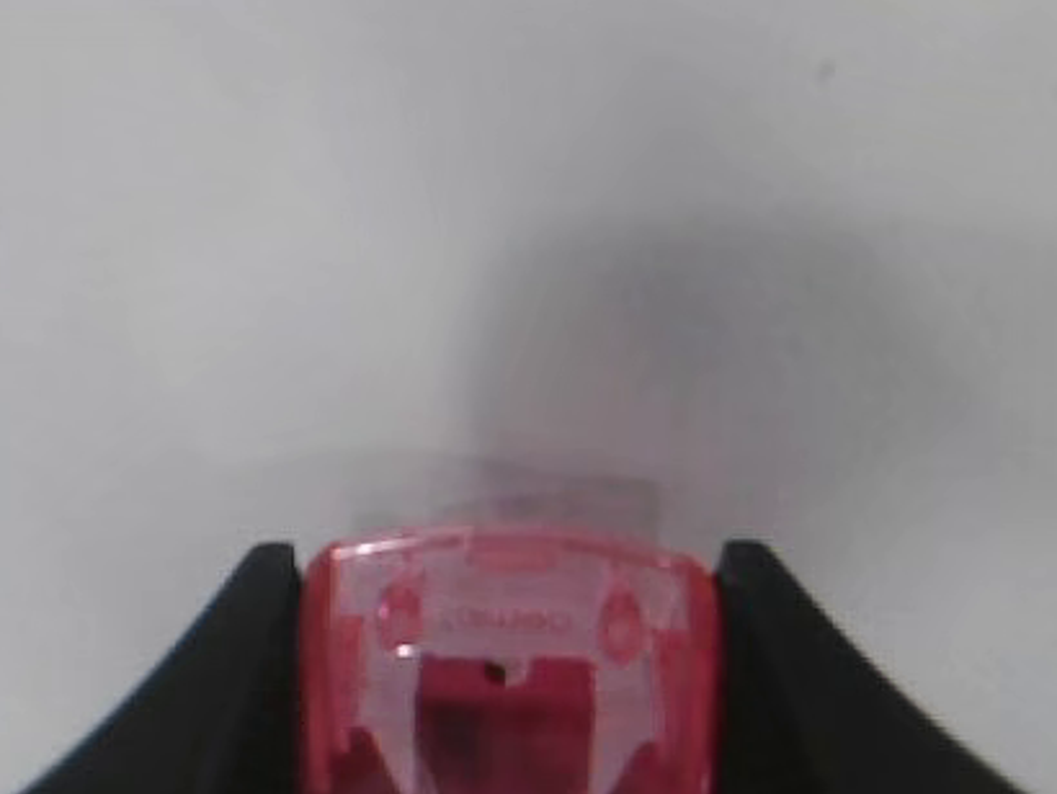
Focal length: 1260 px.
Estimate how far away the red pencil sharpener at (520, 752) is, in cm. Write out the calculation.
True size ≈ 3.3 cm
Edges: (302, 752), (712, 752)
Apparent size = 712 − 302 = 410 px
Distance = focal length × true size ÷ apparent size = 1260 × 3.3 ÷ 410 = 10.1 cm
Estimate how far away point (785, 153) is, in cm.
12.7
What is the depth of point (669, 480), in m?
0.14
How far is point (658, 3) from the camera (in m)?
0.12
